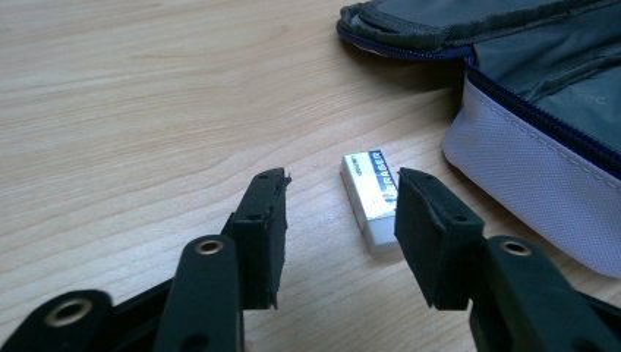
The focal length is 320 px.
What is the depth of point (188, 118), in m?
0.163
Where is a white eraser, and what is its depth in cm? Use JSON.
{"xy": [372, 197], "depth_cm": 12.7}
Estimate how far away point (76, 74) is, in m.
0.179
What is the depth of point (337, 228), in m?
0.132
